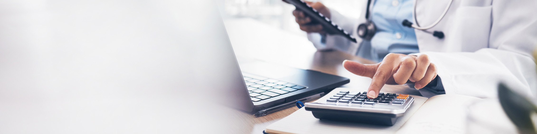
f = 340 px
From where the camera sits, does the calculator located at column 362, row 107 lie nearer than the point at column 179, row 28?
yes
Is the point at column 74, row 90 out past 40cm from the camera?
yes
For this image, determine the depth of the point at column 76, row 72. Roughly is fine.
54cm
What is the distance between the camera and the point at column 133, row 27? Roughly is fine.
53cm
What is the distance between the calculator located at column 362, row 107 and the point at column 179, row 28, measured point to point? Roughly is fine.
30cm
